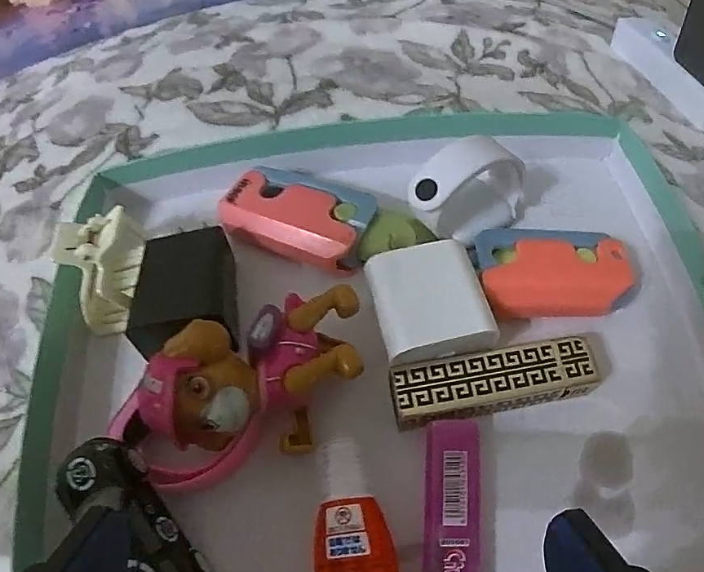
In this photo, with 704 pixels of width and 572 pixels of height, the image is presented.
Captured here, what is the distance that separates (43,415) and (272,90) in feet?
0.799

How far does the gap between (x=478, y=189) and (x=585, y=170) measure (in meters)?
0.093

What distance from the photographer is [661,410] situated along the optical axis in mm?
176

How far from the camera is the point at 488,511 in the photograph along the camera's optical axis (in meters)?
0.161

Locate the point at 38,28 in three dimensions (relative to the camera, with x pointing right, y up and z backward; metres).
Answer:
(-0.314, 0.282, -0.397)

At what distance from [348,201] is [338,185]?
1.2 centimetres

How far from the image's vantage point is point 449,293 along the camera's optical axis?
182 mm

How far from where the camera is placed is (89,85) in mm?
363

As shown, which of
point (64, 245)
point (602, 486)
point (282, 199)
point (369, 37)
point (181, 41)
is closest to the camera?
point (602, 486)

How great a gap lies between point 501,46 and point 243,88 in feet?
0.625

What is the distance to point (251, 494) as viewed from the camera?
17.0cm

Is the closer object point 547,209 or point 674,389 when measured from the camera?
point 674,389

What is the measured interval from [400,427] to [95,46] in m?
0.465

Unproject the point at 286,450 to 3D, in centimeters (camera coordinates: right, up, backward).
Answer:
(-2.3, -5.7, -16.6)

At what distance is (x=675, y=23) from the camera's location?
39.4 centimetres

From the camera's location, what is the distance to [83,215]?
229 mm

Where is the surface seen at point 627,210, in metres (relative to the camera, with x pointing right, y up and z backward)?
(0.146, 0.045, -0.237)

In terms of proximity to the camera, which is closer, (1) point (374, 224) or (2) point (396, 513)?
(2) point (396, 513)

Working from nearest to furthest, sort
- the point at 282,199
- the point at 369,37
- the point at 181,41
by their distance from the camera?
the point at 282,199, the point at 369,37, the point at 181,41

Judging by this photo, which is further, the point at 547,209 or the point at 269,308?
the point at 547,209

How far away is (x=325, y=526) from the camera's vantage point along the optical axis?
0.147m

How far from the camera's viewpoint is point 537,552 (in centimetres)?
15.1

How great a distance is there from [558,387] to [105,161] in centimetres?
29.3
